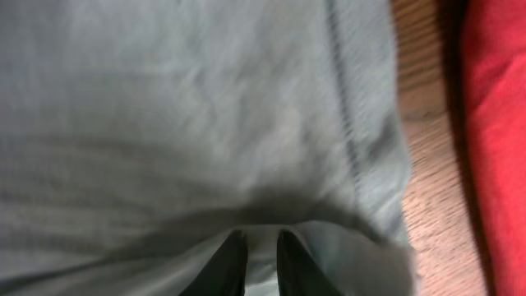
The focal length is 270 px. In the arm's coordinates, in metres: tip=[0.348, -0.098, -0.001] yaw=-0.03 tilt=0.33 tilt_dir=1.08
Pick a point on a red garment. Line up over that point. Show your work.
Red garment: pixel (494, 48)
Spot straight below the gripper: (257, 237)
Offset right in the image ≈ 0.079 m
Offset up in the image ≈ 0.069 m
Image right, in the arm's axes = (cos(yaw), sin(yaw)) = (cos(-0.03), sin(-0.03)) = (1.000, -0.030)
Image up, in the arm's axes = (-sin(yaw), cos(yaw)) = (0.030, 1.000)
Move = offset right × image right + offset up × image up = 0.079 × (1.000, -0.030) + 0.069 × (0.030, 1.000) = (0.081, 0.067) m
Goal = tip + move = (0.348, -0.098) + (0.081, 0.067) = (0.429, -0.031) m
Length of the move = √(0.081² + 0.067²) = 0.105 m
Already lined up (within 0.02 m)? 0.105 ≥ 0.02, so no
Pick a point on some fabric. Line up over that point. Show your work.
Fabric: pixel (200, 123)
Spot straight below the gripper: (257, 237)
Offset right in the image ≈ -0.020 m
Offset up in the image ≈ 0.042 m
Image right, in the arm's axes = (cos(yaw), sin(yaw)) = (cos(-0.03), sin(-0.03)) = (1.000, -0.030)
Image up, in the arm's axes = (-sin(yaw), cos(yaw)) = (0.030, 1.000)
Move = offset right × image right + offset up × image up = -0.020 × (1.000, -0.030) + 0.042 × (0.030, 1.000) = (-0.019, 0.043) m
Goal = tip + move = (0.348, -0.098) + (-0.019, 0.043) = (0.329, -0.055) m
Length of the move = √((-0.019)² + 0.043²) = 0.047 m
Already lined up (within 0.02 m)? 0.047 ≥ 0.02, so no
